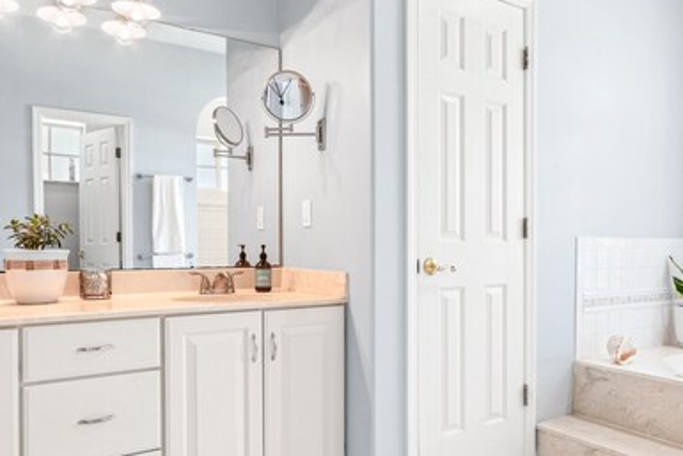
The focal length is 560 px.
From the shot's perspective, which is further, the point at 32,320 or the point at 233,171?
the point at 233,171

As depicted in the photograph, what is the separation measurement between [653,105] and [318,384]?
8.24 ft

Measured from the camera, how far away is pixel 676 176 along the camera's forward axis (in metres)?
3.29

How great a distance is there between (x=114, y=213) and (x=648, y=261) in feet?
9.31

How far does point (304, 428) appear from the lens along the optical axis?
2.21 metres

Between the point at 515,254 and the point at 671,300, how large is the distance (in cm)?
145

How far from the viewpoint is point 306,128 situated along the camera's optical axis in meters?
2.50

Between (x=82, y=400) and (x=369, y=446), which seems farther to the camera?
(x=369, y=446)

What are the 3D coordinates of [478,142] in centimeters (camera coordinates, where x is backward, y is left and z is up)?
(-240, -60, 37)

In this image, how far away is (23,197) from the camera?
2.18 metres

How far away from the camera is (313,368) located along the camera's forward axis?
2230mm

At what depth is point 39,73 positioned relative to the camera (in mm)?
2233

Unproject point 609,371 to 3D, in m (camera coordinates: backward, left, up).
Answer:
(-2.63, -1.29, -0.69)

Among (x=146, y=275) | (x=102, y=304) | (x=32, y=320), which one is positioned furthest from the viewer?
(x=146, y=275)

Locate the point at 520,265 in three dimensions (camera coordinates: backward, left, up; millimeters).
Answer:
(-2543, -834, -171)

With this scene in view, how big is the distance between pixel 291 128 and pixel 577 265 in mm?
1591

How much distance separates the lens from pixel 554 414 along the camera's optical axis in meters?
2.72

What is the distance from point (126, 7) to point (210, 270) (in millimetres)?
1189

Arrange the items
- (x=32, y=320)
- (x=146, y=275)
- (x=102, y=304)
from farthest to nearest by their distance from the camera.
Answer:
1. (x=146, y=275)
2. (x=102, y=304)
3. (x=32, y=320)

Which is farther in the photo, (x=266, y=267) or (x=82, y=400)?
(x=266, y=267)

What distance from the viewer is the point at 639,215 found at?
3.09 meters

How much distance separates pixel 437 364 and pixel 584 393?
3.17 feet

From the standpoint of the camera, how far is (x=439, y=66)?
227 cm
